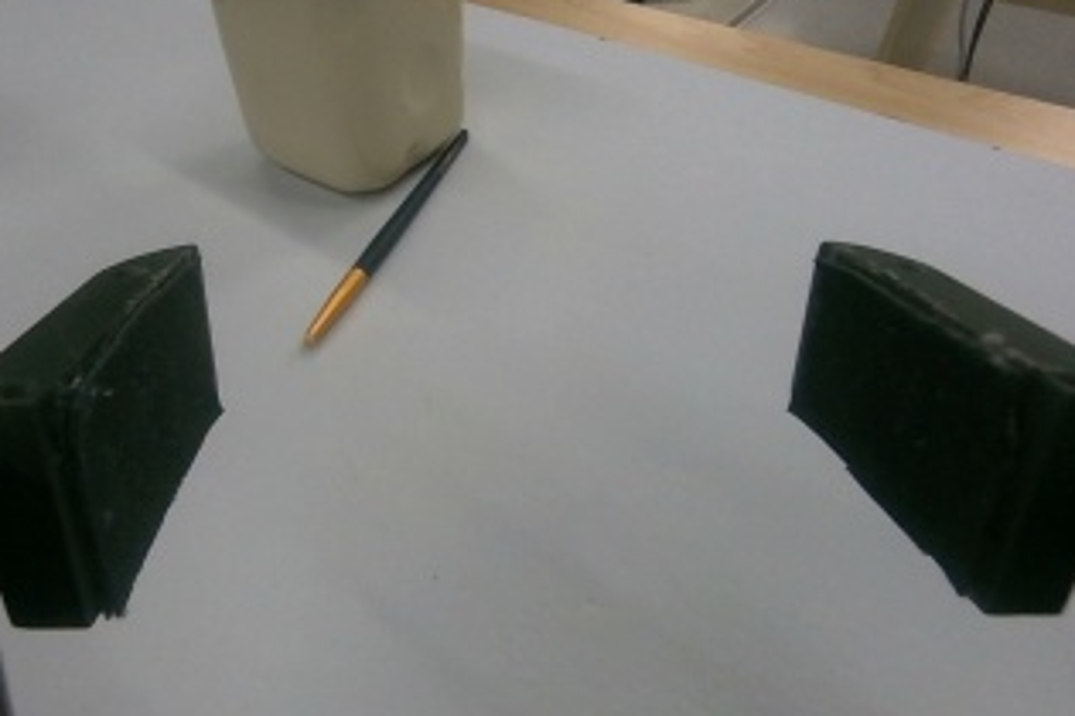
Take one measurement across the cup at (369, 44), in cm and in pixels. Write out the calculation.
Physical span ≈ 9.7 cm
Endpoints: (223, 44), (462, 44)
Span in the image = 462 − 223 = 239 px
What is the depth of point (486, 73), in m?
0.403
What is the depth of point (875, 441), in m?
0.088
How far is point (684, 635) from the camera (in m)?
0.184
